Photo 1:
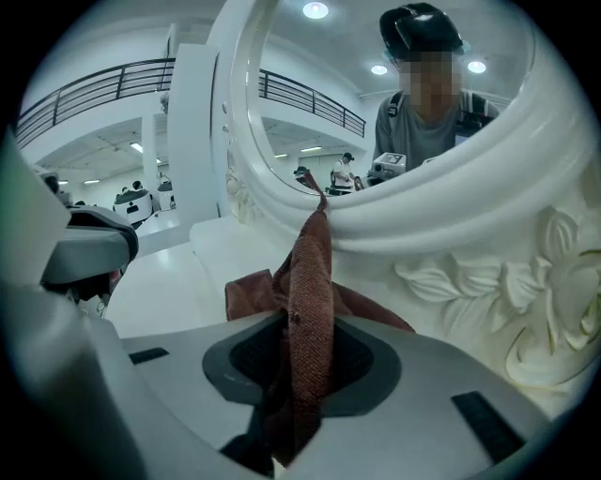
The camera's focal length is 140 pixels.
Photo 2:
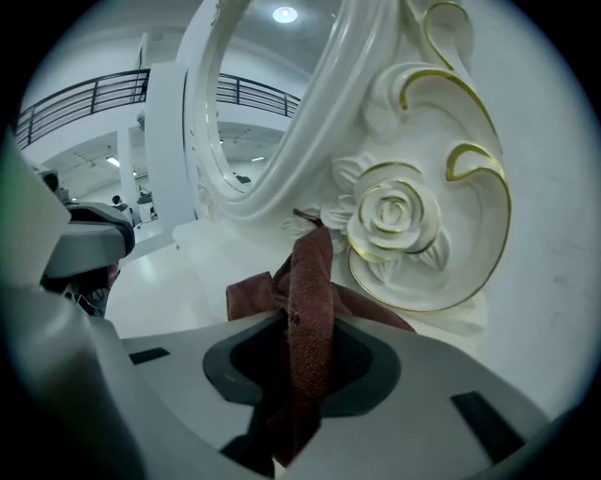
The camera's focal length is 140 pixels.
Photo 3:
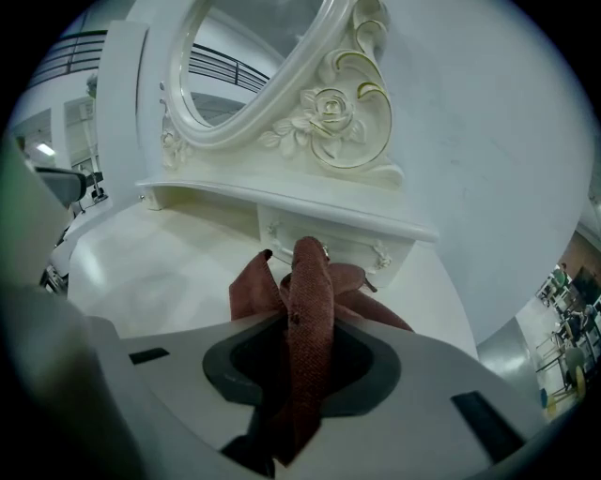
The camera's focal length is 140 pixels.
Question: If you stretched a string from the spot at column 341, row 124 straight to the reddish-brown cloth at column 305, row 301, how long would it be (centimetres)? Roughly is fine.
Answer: 18 centimetres

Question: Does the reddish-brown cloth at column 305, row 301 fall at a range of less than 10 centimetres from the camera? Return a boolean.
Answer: true

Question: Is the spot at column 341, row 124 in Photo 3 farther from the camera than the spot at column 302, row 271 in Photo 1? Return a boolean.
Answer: true

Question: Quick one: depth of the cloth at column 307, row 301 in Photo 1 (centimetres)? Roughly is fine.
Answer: 8 centimetres

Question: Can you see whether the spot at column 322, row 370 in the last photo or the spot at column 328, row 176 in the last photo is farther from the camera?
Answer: the spot at column 328, row 176 in the last photo

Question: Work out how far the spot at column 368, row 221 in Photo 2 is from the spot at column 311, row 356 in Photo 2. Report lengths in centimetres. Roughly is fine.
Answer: 9 centimetres

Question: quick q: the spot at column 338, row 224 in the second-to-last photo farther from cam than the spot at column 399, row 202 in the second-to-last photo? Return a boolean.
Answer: true

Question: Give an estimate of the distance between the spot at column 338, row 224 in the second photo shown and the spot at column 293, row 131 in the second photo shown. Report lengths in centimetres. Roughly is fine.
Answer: 8 centimetres

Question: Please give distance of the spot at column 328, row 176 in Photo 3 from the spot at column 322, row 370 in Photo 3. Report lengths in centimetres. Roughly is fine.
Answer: 19 centimetres

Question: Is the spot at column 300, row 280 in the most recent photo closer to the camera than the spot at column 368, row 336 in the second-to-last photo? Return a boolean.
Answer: false

